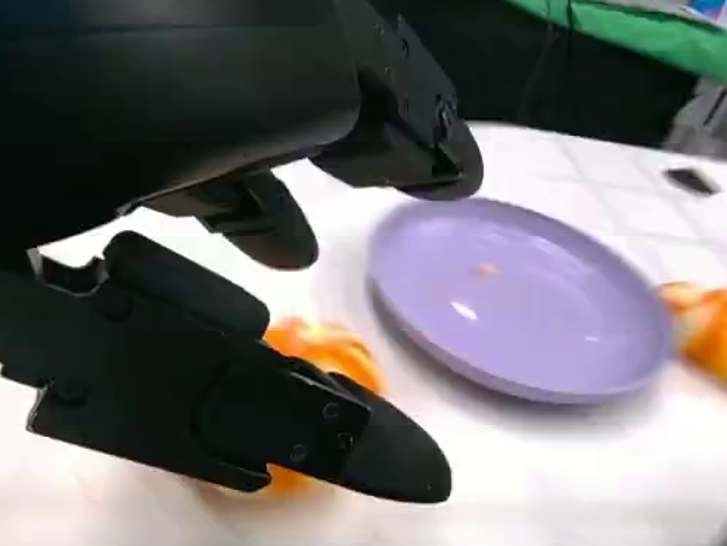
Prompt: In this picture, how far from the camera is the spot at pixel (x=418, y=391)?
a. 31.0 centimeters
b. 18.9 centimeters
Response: a

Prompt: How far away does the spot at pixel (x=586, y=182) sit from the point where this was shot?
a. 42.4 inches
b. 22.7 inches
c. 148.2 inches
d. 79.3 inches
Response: b

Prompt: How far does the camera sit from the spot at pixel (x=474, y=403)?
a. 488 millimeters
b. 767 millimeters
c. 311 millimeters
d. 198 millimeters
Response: c

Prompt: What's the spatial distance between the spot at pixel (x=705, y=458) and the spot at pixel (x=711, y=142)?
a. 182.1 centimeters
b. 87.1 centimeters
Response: b

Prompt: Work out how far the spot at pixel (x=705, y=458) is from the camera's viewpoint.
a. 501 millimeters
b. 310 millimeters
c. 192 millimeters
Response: b

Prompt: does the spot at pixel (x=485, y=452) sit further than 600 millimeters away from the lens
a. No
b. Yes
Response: a

